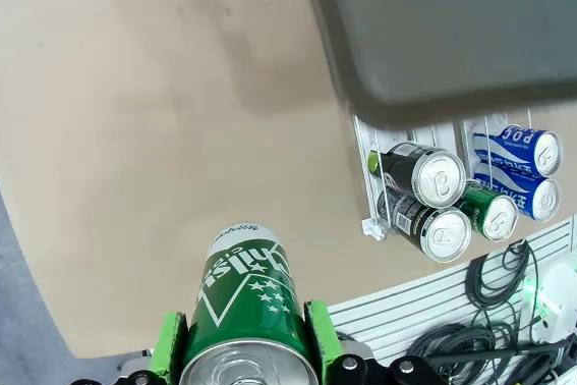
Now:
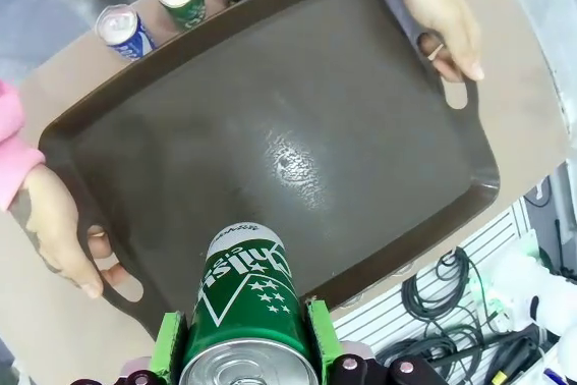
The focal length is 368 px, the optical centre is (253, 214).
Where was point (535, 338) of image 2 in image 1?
[554, 359]
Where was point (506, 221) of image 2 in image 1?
[565, 230]
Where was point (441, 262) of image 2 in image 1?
[509, 249]
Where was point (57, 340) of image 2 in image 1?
[88, 224]
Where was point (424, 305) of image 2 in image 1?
[482, 290]
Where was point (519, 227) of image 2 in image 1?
[573, 240]
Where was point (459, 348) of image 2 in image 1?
[496, 346]
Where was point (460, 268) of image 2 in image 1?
[521, 262]
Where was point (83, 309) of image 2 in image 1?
[142, 186]
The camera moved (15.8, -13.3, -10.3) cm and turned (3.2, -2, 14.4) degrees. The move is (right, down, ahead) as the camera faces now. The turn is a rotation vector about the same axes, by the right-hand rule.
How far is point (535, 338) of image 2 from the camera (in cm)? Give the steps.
In image 1: (554, 359)
Lens distortion: too large to triangulate
Estimated depth ≈ 79.2 cm
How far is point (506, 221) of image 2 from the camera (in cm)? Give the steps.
In image 1: (565, 230)
Lens distortion: too large to triangulate
Estimated depth ≈ 73.6 cm
